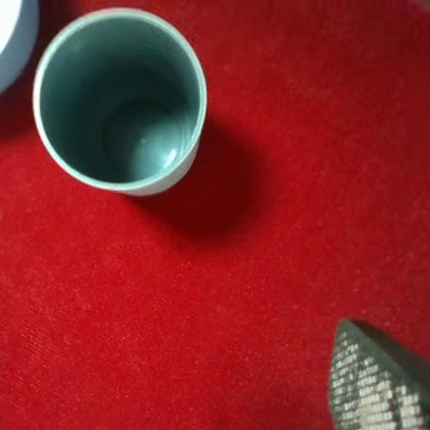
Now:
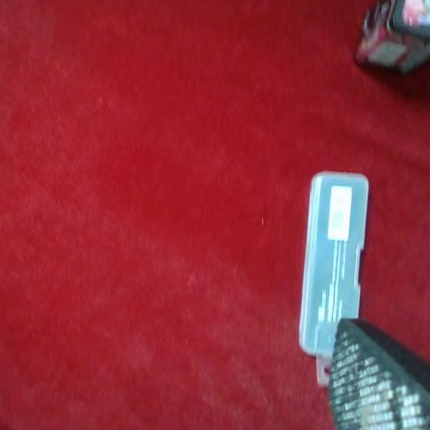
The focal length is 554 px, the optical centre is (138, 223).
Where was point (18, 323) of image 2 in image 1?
out of view
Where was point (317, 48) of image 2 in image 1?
out of view
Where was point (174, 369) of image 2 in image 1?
out of view
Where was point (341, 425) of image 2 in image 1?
on the gripper
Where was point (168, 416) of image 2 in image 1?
out of view
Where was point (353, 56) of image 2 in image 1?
out of view
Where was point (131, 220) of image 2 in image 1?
out of view
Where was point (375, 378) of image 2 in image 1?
on the gripper
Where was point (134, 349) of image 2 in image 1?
out of view
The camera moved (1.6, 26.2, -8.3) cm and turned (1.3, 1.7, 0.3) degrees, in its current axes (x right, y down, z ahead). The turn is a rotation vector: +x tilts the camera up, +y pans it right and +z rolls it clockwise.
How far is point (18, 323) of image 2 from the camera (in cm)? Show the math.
In image 1: out of view, so can't triangulate
Depth: about 40.7 cm
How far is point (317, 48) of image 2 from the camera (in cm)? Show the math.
In image 1: out of view, so can't triangulate
Depth: about 40.1 cm
